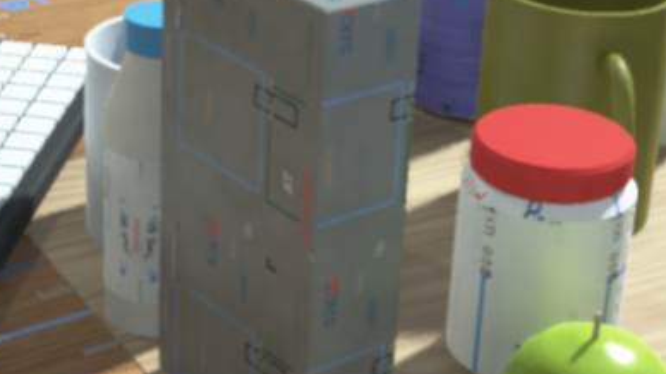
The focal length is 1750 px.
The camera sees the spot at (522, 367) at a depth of 24.0in.
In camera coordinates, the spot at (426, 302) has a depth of 29.4in.
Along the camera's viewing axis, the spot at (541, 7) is 29.8in out.
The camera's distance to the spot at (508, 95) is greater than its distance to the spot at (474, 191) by 4.7in.
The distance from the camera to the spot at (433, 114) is 36.4in.
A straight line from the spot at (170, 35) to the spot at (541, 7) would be 7.9in long.
